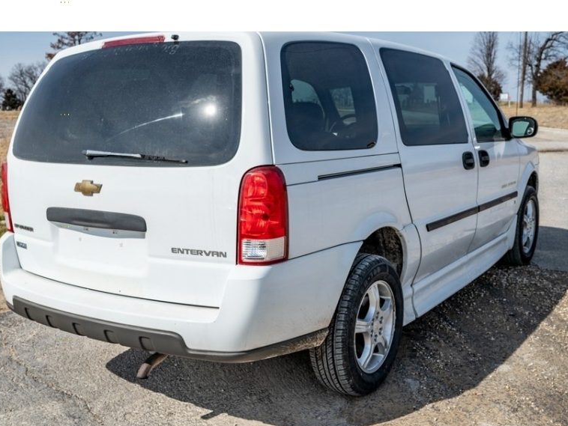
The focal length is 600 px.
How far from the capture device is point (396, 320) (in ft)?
11.6

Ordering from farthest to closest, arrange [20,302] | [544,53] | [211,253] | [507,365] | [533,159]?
[544,53] > [533,159] > [507,365] > [20,302] > [211,253]

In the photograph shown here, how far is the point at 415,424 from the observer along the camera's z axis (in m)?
3.09

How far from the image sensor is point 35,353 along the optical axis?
3.87 m

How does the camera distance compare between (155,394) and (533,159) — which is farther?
(533,159)

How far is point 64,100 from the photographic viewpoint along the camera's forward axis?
3161mm

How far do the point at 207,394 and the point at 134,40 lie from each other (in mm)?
1979

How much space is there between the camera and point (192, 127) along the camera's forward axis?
107 inches

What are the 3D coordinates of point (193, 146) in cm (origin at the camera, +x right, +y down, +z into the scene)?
(-41, -30, 270)

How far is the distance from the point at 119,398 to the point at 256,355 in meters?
1.08

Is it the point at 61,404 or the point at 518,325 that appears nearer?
the point at 61,404

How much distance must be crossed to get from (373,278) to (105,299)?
1401mm

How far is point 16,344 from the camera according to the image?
4001 mm

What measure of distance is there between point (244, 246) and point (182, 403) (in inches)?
47.7

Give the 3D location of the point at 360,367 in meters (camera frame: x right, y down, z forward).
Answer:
(0.42, 0.85, 3.23)

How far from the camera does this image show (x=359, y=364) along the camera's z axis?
10.6ft

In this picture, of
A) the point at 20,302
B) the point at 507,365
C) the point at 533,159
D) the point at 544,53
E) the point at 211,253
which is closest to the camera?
the point at 211,253

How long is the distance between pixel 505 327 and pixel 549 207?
4.97 m

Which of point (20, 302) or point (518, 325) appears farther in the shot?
point (518, 325)

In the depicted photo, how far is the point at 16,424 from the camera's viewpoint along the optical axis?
9.96 feet

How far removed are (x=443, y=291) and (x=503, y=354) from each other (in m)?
0.56

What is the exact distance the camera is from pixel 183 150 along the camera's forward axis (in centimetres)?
271

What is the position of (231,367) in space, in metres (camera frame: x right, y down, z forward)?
(-0.33, 0.98, 3.71)
